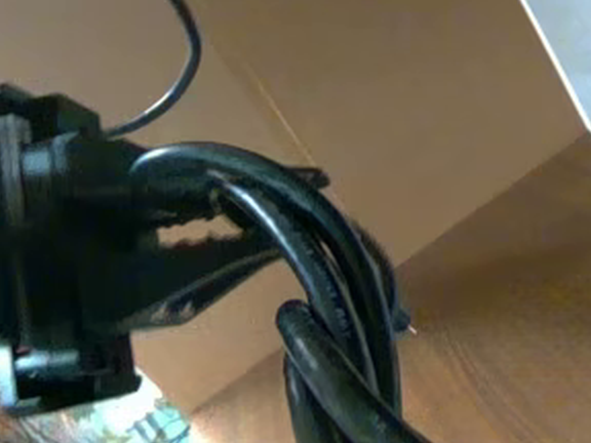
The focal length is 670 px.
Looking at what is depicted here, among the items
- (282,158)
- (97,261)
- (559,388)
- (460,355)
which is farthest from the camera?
(282,158)

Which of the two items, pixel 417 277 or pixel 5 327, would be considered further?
pixel 417 277

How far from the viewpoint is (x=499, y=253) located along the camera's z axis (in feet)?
3.002

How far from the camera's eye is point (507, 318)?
76.7 centimetres

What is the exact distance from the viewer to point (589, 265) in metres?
0.752

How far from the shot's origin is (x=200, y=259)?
0.655 feet

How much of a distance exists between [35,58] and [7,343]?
0.816 metres

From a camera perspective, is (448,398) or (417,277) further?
(417,277)

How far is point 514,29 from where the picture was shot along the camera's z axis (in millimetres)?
1007

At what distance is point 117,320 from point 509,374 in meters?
0.573

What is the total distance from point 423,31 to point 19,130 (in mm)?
862

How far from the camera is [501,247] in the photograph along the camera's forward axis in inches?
36.32

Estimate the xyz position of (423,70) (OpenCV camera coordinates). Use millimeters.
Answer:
(195, -227, 1001)

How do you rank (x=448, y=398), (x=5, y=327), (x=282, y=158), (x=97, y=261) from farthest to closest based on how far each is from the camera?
(x=282, y=158) > (x=448, y=398) > (x=97, y=261) > (x=5, y=327)

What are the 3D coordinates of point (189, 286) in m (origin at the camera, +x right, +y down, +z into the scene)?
(-0.030, 0.019, 0.201)

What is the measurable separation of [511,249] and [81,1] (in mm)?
662

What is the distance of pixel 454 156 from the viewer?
3.403ft

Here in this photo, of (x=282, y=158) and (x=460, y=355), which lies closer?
(x=460, y=355)

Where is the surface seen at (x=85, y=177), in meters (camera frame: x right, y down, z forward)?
(-0.061, -0.013, 0.203)

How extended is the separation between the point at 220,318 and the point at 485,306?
0.432 meters

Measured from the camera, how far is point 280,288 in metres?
1.066

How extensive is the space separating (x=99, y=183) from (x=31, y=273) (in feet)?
0.104

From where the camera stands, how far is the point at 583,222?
2.780 feet
